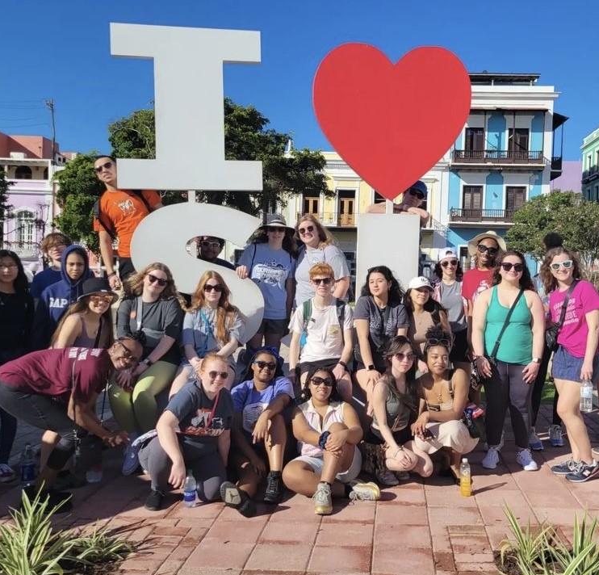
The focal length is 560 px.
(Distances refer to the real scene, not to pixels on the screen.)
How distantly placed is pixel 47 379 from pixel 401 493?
2.42m

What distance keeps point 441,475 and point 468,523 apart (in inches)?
31.4

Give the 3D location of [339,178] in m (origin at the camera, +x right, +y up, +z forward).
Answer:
(2.26, 6.19, 31.64)

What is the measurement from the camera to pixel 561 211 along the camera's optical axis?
85.8 ft

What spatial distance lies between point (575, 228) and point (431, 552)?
26.3m

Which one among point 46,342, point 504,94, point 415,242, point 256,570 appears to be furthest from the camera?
point 504,94

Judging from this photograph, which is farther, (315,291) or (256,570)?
(315,291)

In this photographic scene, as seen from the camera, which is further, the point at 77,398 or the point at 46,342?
the point at 46,342

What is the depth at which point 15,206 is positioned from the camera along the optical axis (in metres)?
37.8

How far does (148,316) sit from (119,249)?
1323mm

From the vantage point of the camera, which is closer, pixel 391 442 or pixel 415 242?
pixel 391 442

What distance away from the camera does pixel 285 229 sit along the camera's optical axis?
496 cm

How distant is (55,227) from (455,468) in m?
30.4

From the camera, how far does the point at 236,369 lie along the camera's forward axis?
4.50 meters

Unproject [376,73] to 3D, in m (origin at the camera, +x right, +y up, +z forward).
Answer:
(0.69, 1.92, 4.99)

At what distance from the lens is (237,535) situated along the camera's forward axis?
10.5 feet

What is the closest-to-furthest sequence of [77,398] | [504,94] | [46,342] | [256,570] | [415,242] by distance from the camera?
[256,570] < [77,398] < [46,342] < [415,242] < [504,94]

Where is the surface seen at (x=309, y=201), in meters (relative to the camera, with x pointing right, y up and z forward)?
(0.58, 4.95, 32.26)

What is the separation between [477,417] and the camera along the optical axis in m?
4.20

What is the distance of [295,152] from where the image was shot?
2288 centimetres

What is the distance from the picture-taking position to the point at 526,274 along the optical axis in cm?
420

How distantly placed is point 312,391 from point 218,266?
1686 millimetres

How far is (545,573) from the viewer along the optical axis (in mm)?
2383
